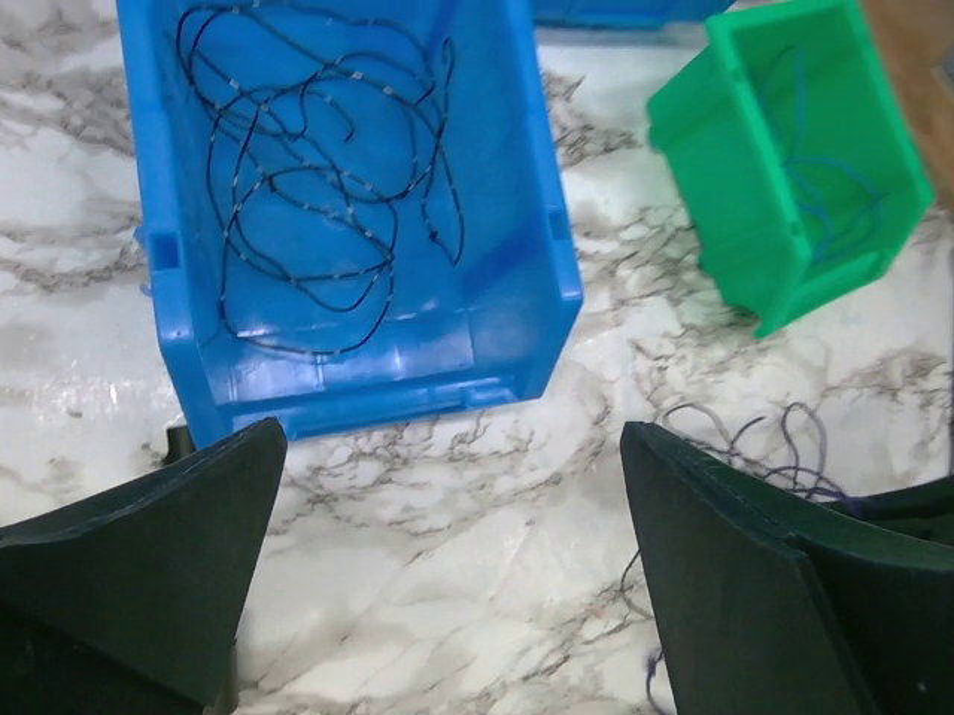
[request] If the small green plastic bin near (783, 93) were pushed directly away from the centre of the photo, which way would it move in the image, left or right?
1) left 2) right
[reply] 2
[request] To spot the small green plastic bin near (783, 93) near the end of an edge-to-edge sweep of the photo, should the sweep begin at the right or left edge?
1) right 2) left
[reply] 2
